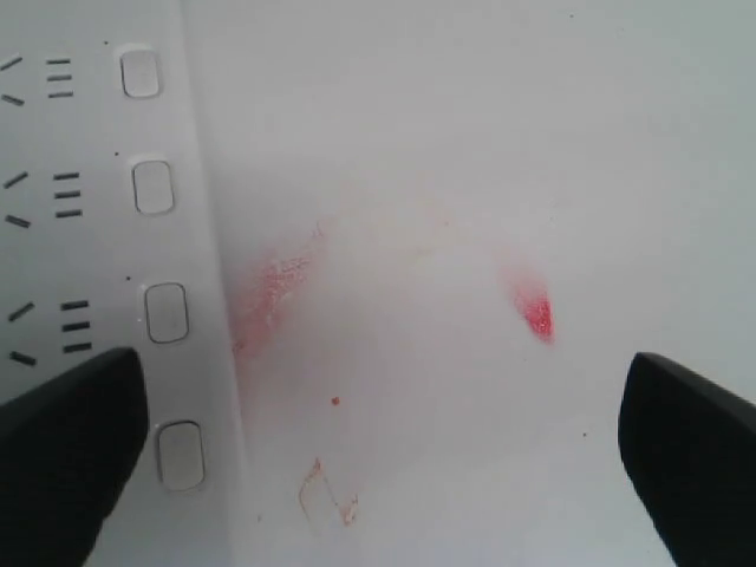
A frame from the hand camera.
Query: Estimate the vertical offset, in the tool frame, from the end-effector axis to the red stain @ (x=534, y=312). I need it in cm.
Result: The up/down offset of the red stain @ (x=534, y=312) from the tool axis, in the gripper's frame, is 2.6 centimeters down.
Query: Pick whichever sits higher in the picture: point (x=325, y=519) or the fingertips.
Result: The fingertips are higher in the picture.
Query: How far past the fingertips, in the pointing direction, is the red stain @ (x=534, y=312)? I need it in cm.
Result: The gripper's remaining advance to be level with the red stain @ (x=534, y=312) is 10.7 centimeters.
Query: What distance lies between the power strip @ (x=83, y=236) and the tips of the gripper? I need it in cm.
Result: Measured at the fingertips, my distance to the power strip @ (x=83, y=236) is 11.7 centimeters.
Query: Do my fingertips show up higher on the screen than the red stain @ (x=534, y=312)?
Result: No.
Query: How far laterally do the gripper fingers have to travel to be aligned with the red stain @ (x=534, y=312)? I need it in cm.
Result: The lateral shift required before the jaws line up with the red stain @ (x=534, y=312) is 6.2 centimeters right.
